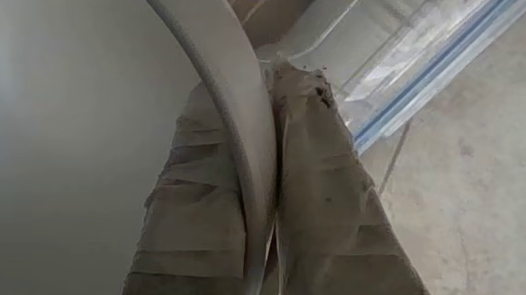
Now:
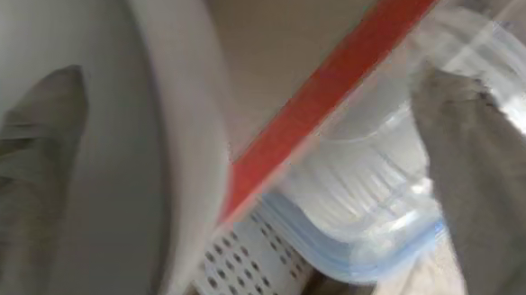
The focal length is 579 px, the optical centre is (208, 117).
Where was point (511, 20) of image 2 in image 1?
out of view
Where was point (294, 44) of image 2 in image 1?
out of view
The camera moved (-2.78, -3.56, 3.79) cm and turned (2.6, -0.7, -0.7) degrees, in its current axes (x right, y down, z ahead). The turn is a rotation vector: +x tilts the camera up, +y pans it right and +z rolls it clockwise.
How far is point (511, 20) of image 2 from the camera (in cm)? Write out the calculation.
Same point in image 1: out of view, so can't triangulate
Depth: about 29.9 cm
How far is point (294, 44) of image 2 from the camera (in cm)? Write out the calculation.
Same point in image 1: out of view, so can't triangulate
Depth: about 14.4 cm
